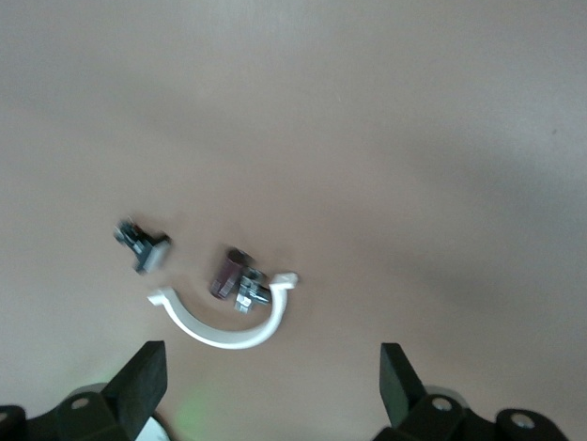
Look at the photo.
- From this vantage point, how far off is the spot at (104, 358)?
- Roughly 0.567 meters from the viewpoint.
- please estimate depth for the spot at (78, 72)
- Approximately 0.398 meters.
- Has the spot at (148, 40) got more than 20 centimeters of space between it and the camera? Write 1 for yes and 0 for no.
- 1
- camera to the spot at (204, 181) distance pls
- About 0.421 meters from the camera.
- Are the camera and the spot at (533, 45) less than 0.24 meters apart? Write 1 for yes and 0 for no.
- 0
